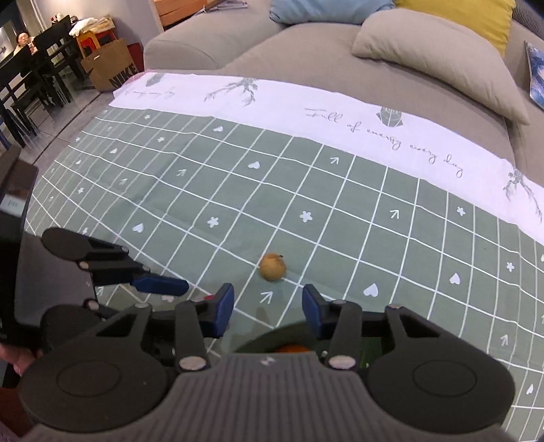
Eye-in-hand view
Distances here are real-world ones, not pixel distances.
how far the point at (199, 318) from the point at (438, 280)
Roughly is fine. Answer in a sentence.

The distance of the point at (199, 318) from the point at (438, 280) is about 25 centimeters.

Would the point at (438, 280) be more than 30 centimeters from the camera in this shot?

No

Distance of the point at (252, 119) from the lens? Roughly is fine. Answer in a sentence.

The distance from the camera to the point at (252, 119) is 38 centimeters.

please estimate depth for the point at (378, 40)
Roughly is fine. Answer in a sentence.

Relative to the camera, the point at (378, 40) sits at a depth of 40 centimeters.

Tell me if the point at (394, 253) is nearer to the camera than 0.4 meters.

Yes

